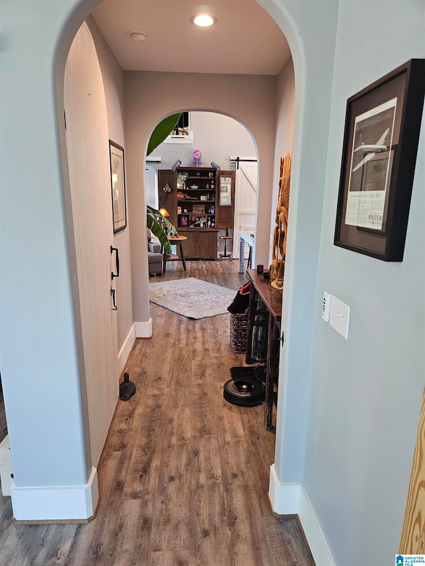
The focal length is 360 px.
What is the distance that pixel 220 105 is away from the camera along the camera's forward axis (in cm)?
344

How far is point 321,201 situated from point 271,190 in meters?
2.22

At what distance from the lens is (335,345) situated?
1371mm

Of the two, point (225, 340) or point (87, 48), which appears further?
point (225, 340)

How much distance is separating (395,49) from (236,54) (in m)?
2.28

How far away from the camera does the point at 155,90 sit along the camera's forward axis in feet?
11.0

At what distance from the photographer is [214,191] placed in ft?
28.2

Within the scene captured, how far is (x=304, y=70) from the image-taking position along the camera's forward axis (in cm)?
139

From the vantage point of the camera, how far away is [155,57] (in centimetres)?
298

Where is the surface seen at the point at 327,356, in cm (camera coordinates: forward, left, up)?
(145, -46, -29)

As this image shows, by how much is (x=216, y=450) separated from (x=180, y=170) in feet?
23.3

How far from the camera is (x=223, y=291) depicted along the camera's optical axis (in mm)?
5828

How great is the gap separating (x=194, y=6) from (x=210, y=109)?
1347 millimetres

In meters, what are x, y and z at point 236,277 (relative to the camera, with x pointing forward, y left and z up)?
(6.83, -0.45, 0.10)

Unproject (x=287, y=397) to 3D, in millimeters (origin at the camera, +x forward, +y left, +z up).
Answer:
(1665, -344, -525)

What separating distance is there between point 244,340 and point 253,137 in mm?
1972

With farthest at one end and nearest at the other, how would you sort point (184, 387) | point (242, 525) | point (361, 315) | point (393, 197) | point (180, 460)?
1. point (184, 387)
2. point (180, 460)
3. point (242, 525)
4. point (361, 315)
5. point (393, 197)

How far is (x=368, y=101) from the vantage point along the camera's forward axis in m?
1.08

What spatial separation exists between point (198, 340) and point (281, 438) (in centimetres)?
224

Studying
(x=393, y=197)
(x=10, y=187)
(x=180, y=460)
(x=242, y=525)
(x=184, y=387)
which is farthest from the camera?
(x=184, y=387)

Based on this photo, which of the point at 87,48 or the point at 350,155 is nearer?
the point at 350,155

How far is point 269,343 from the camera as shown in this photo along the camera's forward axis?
227 cm

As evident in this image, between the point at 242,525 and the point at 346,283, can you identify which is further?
the point at 242,525
